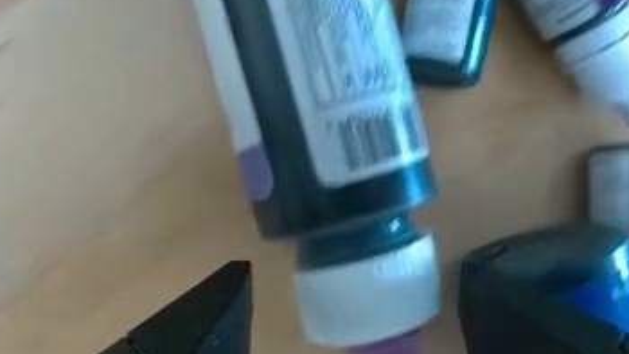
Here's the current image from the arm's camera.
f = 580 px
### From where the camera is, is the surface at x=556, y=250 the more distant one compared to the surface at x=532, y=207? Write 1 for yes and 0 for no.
0

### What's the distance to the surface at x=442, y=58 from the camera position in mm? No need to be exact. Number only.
118

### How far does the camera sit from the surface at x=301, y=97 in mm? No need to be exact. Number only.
91

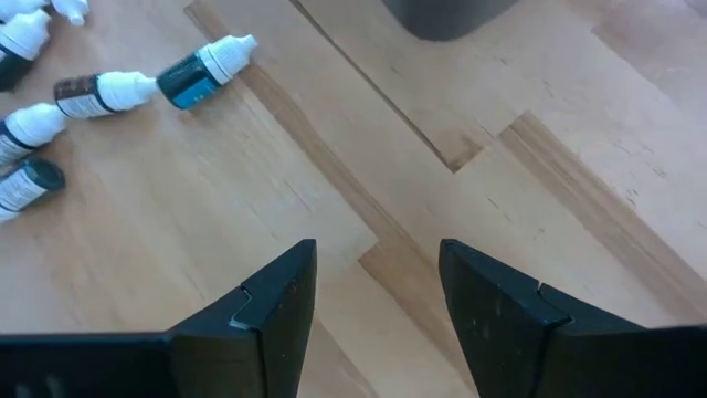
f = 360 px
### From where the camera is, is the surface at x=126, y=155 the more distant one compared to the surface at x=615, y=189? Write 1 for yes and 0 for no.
1

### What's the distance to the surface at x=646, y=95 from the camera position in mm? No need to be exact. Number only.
152

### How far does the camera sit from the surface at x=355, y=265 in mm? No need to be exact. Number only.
160

